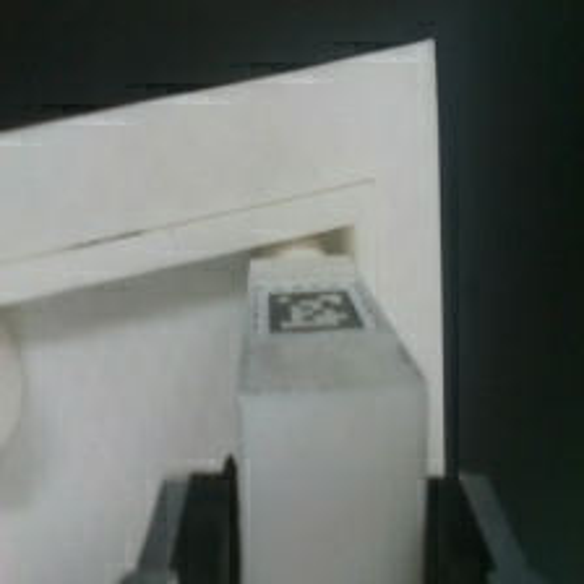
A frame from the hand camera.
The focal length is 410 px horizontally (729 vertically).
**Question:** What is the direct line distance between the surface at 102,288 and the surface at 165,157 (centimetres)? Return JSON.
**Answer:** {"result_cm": 4.8}

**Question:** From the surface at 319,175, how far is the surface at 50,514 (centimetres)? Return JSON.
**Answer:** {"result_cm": 12.5}

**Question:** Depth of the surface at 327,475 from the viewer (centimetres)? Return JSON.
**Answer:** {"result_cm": 6.5}

